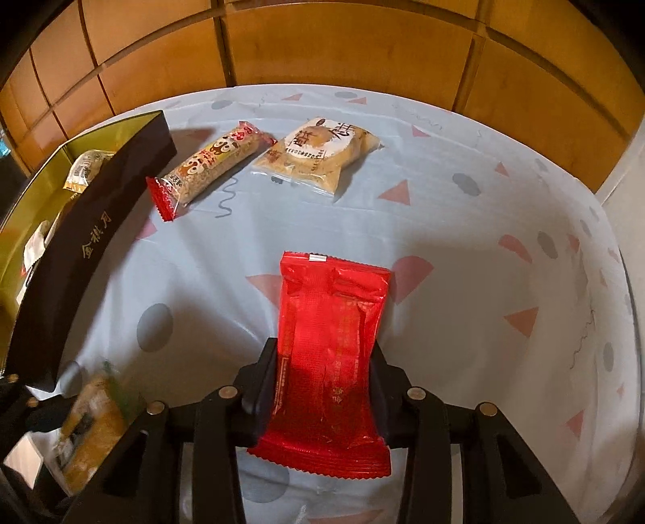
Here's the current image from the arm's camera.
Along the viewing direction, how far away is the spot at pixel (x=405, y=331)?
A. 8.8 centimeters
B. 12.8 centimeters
B.
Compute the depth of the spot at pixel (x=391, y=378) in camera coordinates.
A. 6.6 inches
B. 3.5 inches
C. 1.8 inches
B.
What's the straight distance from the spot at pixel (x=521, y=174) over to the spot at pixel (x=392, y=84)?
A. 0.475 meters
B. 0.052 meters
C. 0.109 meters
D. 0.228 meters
D.
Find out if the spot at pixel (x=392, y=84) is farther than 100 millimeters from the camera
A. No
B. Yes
B.
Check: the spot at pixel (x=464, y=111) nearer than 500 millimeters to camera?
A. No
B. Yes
B.
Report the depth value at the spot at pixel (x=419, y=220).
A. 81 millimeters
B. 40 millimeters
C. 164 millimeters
C.
